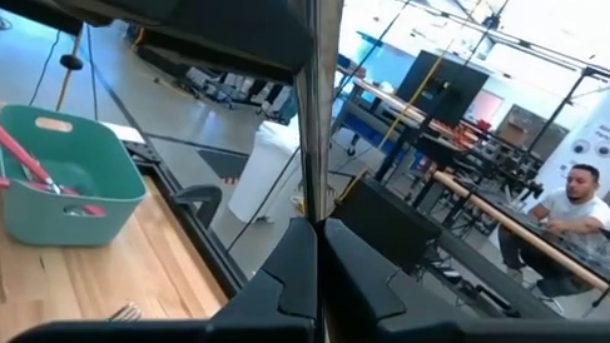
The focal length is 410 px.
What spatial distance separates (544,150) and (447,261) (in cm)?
163.3

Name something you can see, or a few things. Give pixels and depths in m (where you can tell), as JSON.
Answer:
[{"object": "green bin", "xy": [62, 175]}, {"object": "thin grey metal utensil", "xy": [317, 88], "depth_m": 0.108}]

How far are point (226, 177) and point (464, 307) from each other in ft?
6.282

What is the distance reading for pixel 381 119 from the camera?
427.2 centimetres

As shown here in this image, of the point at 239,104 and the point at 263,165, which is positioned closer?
the point at 263,165

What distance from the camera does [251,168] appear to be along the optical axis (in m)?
2.494

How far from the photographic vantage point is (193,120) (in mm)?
3729

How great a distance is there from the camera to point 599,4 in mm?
3930

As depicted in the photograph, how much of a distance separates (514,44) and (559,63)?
46.1 centimetres

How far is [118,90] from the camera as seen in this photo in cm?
340.9

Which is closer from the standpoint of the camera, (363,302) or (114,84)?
(363,302)

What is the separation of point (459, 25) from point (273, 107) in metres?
2.400

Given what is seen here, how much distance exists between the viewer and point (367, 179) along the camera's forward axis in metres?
2.608

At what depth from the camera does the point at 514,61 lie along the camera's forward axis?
428.6 cm

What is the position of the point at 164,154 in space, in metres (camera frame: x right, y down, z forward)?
(-0.983, -0.118, 2.783)

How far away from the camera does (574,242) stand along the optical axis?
2509 mm

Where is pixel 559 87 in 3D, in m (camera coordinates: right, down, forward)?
(2.492, -0.833, 4.086)

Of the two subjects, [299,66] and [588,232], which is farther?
[588,232]
